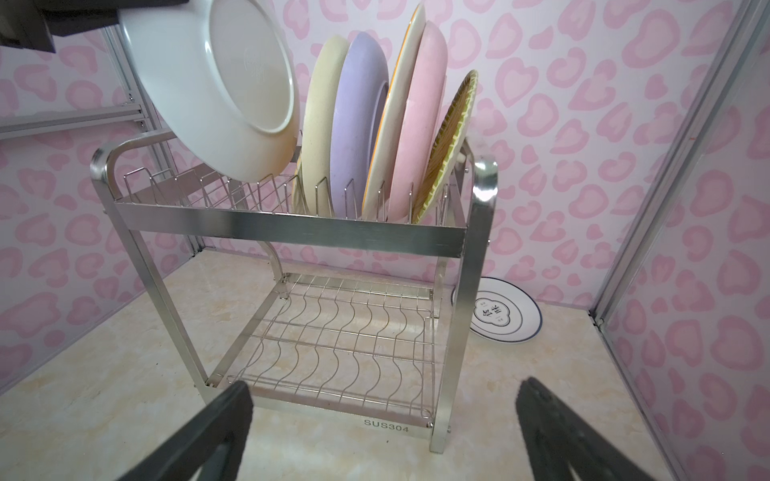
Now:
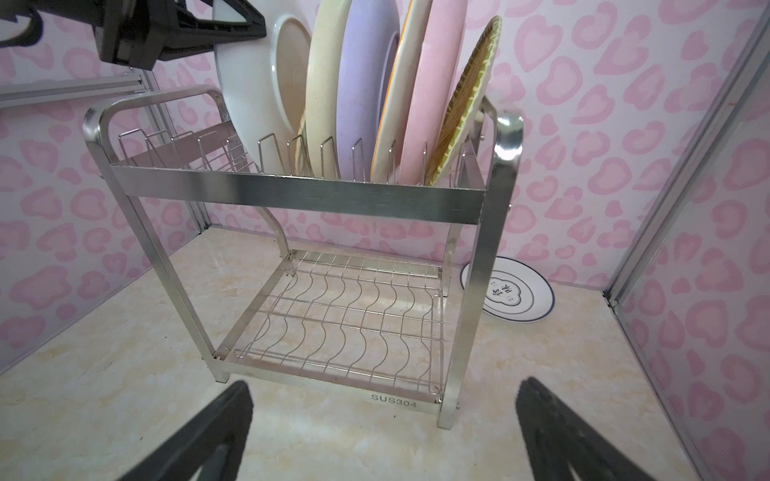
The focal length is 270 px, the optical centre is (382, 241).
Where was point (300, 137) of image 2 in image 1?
[296, 177]
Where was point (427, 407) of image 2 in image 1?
[419, 431]
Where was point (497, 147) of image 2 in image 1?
[475, 188]
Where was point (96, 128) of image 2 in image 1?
[103, 167]
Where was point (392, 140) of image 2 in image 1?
[381, 181]
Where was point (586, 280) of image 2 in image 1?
[573, 300]
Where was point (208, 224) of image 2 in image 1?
[202, 246]
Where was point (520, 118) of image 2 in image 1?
[494, 162]
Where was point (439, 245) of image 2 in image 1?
[430, 266]
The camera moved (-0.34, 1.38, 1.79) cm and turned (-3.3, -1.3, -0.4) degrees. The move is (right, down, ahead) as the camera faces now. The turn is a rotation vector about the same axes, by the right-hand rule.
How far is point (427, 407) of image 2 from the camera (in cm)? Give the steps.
In image 1: (419, 431)
Lens distortion: small, but non-square pixels can throw off triangulation
Estimated depth: about 37.8 cm
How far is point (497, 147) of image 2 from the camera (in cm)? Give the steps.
In image 1: (475, 188)
Lens distortion: small
Without the rotation = (475, 188) rotated by (3.3, 1.3, 0.4) degrees = (484, 172)
Parallax in y = 172 - 147 = 25 px
Pixels from centre = 172 - 241 = -69 px
Depth = (focal length * move down - pixels from centre * move ahead) / parallax = (270 * 1.38 - (-69) * 1.79) / 25 = (372.6 - (-123.51)) / 25 = 496.11 / 25 = 19.8 cm
